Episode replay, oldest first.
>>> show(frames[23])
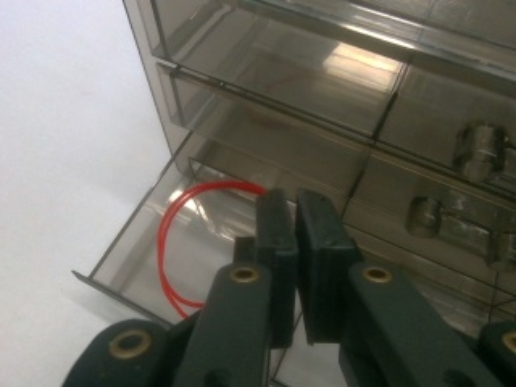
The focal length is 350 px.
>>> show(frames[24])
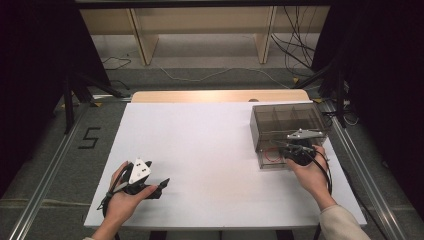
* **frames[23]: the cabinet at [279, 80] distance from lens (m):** 0.102
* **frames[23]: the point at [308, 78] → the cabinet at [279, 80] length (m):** 0.009
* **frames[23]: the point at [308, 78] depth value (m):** 0.096
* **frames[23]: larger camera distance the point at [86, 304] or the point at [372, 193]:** point at [86, 304]
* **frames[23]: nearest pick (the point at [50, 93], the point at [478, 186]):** point at [478, 186]
